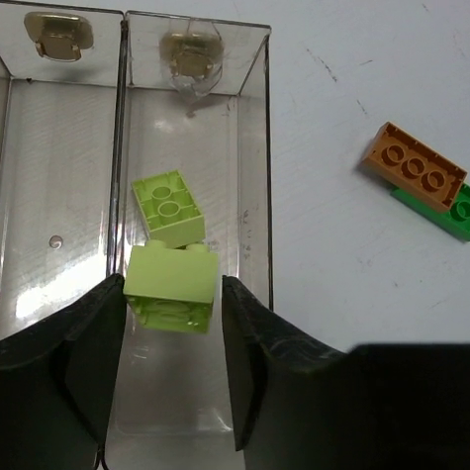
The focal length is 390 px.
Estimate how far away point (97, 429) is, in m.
0.111
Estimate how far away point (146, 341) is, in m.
0.237
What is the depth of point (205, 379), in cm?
23.6
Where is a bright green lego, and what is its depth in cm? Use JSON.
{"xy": [170, 282], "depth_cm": 13.5}
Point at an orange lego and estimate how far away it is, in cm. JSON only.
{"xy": [404, 160], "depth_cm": 26.2}
